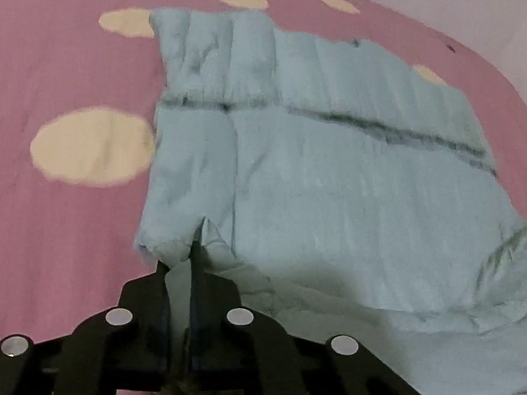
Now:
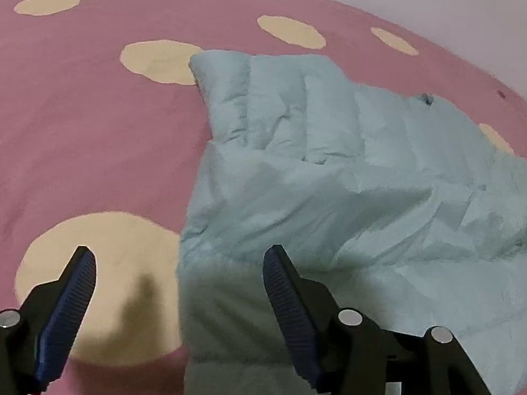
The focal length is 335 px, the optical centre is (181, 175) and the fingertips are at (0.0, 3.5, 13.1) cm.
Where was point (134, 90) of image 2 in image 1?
[109, 42]
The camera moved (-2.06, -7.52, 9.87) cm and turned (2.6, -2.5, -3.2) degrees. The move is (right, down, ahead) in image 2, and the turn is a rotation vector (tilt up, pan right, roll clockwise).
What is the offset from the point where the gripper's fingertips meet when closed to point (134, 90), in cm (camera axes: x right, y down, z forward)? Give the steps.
Match in image 1: (109, 42)
Lens distortion: too large to triangulate
Estimated depth ≈ 30.1 cm
Right of the camera ≈ -4.3 cm
Down from the camera ≈ -7.8 cm
From the fingertips = (right, down, depth) − fingertips = (-4.3, -7.8, 30.1) − (0.0, 3.5, 13.1) = (-4.3, -11.3, 17.0) cm
Between the fingers? no
